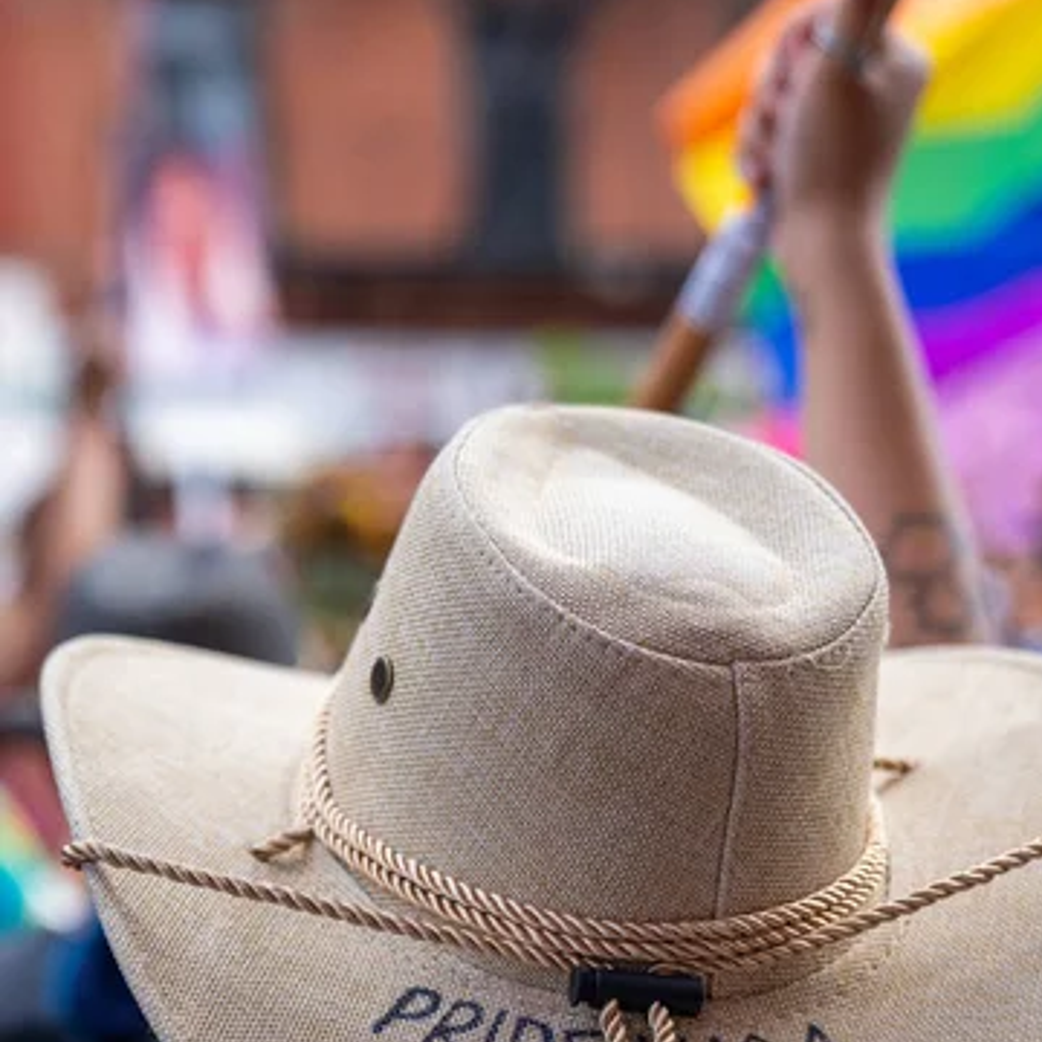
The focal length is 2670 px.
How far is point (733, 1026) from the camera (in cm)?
82.0
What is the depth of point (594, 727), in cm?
78.4
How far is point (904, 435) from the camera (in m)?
1.076
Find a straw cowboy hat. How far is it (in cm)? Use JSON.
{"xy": [626, 878], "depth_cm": 80.2}
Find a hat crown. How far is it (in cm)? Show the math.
Location: (620, 670)
Opposite edges: (348, 658), (875, 687)
Span in pixels = sqrt((875 - 348)^2 + (687 - 658)^2) = 528 px
Physical span: about 15.9 cm
Distance from the camera = focal length * physical span / span in pixels = 2670 * 15.9 / 528 = 80.4 cm
